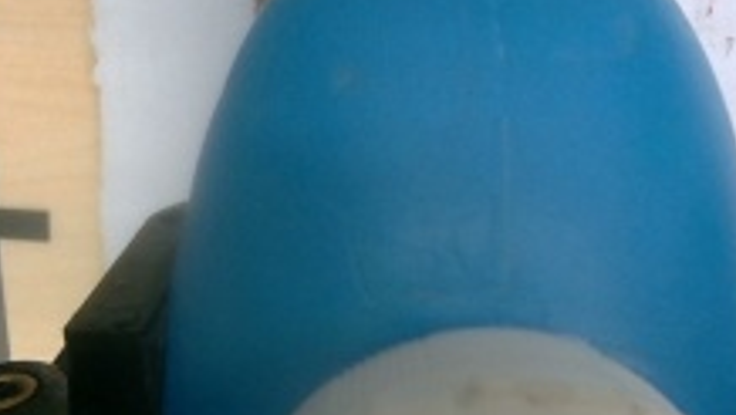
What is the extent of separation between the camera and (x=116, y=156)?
1.575 feet

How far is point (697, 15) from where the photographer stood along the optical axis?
1.483ft

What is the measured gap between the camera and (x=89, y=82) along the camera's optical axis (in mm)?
480

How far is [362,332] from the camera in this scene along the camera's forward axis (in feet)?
0.212

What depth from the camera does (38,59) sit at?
0.479m

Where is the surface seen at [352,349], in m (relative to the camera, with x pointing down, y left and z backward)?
(0.012, 0.001, -0.065)

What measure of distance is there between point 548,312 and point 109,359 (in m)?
0.043

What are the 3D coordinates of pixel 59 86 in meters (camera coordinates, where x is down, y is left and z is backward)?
(-0.081, 0.206, -0.482)

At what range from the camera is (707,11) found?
451 millimetres

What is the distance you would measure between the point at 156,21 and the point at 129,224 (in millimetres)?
135

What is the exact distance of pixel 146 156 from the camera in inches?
18.84

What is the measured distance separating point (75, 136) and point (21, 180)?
50mm

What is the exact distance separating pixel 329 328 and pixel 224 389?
12mm

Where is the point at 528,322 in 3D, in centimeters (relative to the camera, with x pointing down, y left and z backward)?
(1.0, -1.4, -6.4)

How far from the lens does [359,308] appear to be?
0.065m

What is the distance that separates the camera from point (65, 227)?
50.0cm
